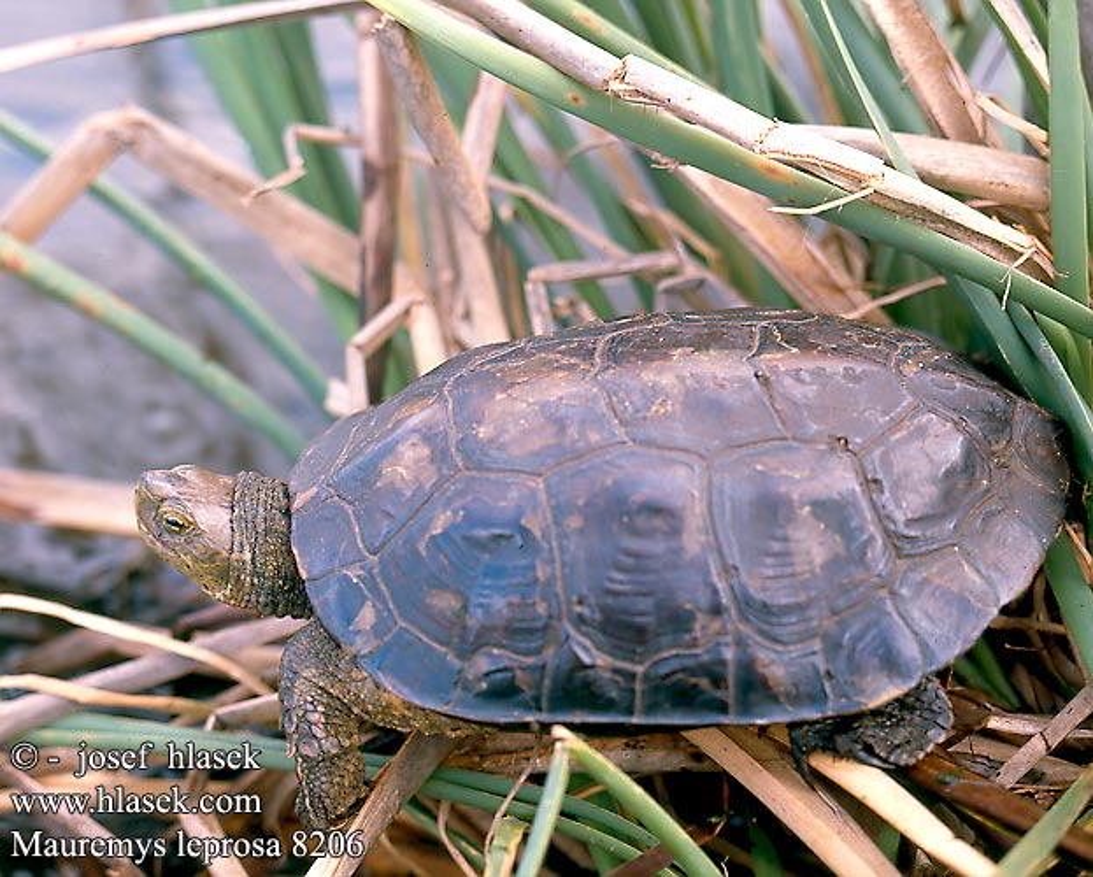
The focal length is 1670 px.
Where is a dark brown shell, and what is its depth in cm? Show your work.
Position in the image: (676, 521)
Opposite edges: (297, 553), (1065, 484)
Apparent size = sqrt((1065 - 297)**2 + (553 - 484)**2) = 771 px
Physical size ~ 16.5 cm
Distance from the camera = focal length * physical size / apparent size = 1670 * 16.5 / 771 = 35.7 cm
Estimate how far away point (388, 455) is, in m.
0.376
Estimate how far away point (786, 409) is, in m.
0.360
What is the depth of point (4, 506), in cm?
47.7
